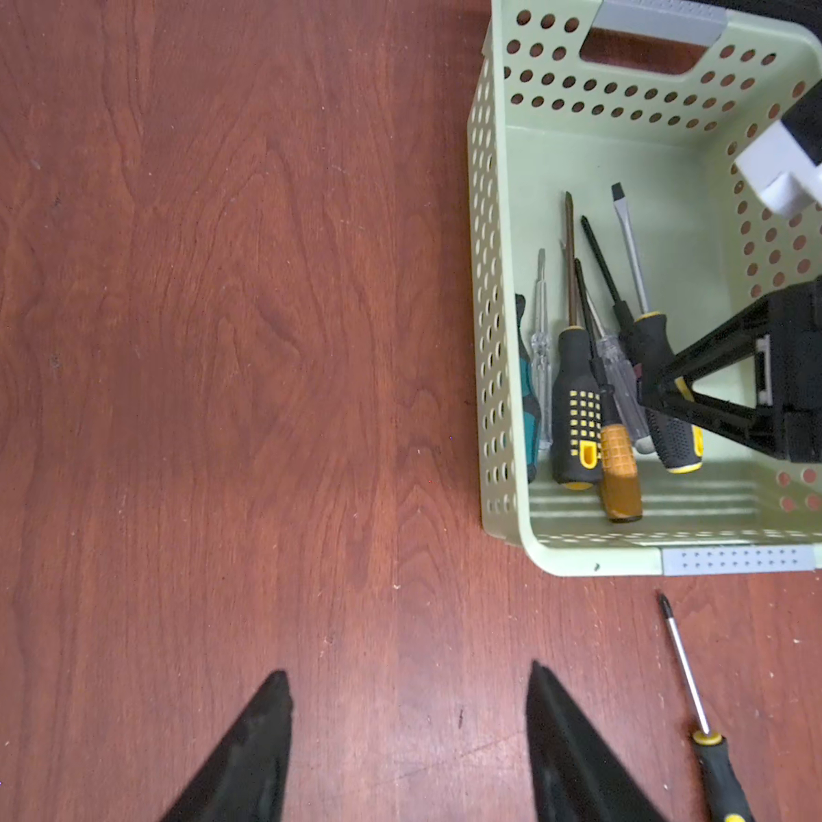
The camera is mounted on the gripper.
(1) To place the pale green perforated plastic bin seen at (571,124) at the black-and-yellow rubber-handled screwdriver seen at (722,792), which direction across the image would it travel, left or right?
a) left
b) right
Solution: b)
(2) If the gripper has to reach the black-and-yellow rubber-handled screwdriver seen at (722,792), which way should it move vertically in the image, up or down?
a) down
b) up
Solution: a)
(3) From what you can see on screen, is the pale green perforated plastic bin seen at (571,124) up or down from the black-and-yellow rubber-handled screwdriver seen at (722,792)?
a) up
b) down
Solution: a)
